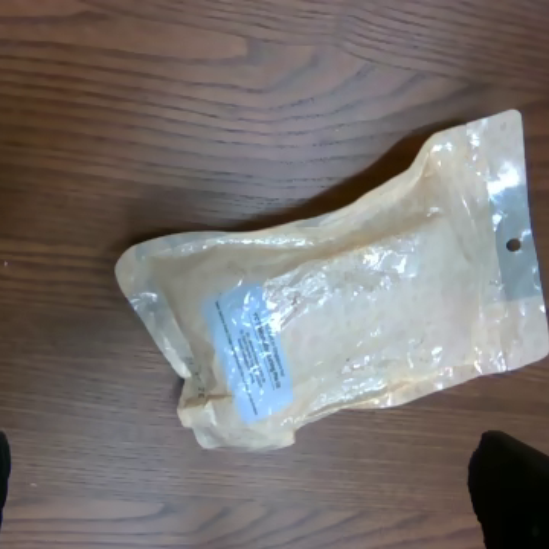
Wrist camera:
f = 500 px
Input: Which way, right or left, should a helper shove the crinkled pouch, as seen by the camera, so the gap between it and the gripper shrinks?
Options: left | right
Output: left
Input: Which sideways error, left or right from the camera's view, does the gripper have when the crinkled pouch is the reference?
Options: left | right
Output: left
